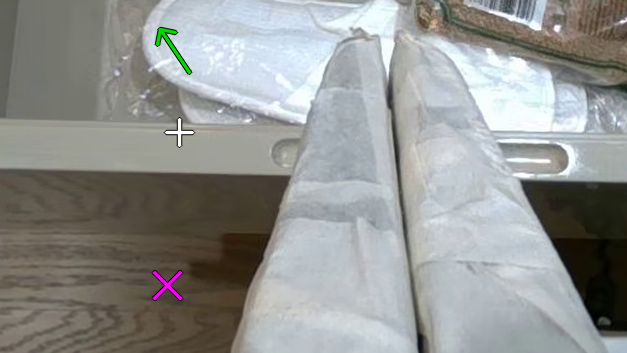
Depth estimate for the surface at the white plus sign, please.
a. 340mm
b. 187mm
a
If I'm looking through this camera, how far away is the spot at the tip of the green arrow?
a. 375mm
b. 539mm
b
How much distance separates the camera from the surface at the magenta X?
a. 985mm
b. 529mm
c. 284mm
a
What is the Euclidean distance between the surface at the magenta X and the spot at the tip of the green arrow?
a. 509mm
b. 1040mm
a
